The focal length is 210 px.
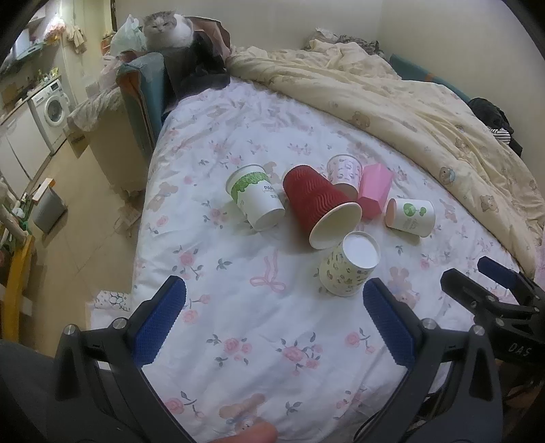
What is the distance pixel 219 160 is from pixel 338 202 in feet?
0.83

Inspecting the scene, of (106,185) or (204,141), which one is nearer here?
(204,141)

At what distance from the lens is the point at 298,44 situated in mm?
1117

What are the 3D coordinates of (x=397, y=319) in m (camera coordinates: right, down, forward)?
(0.051, 0.042, 0.069)

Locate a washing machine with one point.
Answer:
(51, 109)

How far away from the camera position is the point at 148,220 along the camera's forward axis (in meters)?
0.29

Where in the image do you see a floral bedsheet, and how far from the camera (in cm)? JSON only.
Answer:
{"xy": [266, 340], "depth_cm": 21.4}

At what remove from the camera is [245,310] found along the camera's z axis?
0.24 metres

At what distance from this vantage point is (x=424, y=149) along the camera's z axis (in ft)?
1.36

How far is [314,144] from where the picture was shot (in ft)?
1.56

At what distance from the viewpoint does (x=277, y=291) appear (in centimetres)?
25.8

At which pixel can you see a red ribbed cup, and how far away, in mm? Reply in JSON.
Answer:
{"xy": [316, 204], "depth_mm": 269}

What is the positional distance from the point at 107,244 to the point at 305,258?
986 millimetres

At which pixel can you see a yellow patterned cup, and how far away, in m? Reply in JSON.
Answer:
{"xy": [347, 269], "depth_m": 0.227}

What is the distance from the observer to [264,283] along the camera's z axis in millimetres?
263

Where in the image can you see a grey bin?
(47,208)

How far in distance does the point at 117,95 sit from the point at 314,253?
2.516ft

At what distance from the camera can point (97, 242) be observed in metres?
0.78

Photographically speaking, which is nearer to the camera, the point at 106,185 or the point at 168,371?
the point at 168,371

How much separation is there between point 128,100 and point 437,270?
74.9 centimetres

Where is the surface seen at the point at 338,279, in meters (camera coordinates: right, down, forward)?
(0.080, 0.074, 0.244)

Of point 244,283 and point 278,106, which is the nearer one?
point 244,283

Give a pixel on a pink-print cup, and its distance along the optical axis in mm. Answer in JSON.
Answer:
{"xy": [344, 172], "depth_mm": 328}
